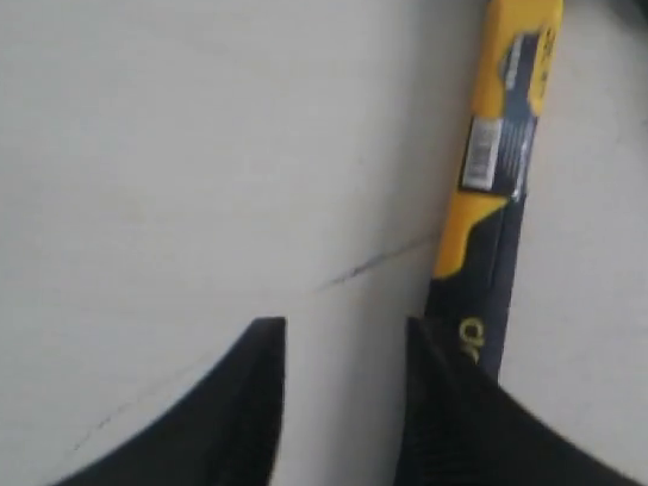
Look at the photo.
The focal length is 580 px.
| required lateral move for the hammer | right |
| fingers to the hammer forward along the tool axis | 73 millimeters |
